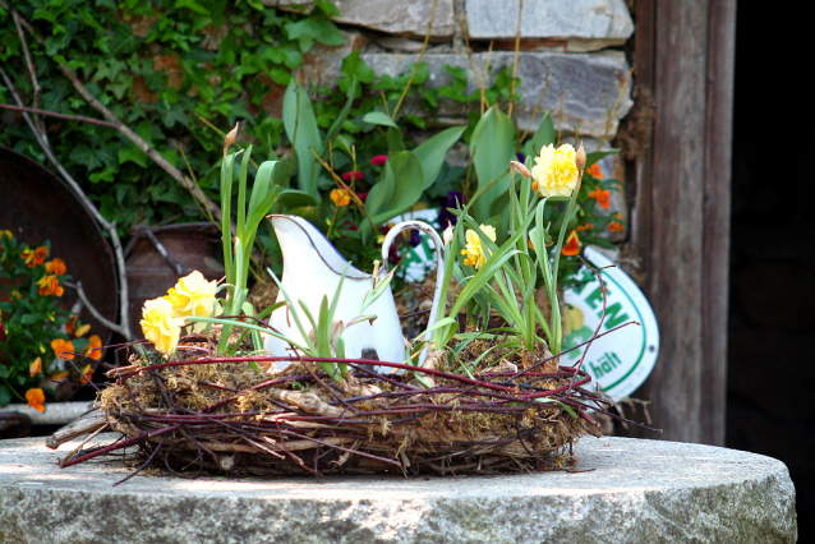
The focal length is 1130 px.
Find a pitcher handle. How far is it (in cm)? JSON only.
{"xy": [438, 270], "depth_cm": 130.3}
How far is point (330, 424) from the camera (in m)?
1.149
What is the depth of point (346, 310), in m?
1.267
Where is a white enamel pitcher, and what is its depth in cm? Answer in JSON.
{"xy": [325, 280], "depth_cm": 127.7}
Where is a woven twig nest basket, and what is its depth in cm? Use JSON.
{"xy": [348, 415], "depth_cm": 114.3}
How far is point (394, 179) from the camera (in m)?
1.910
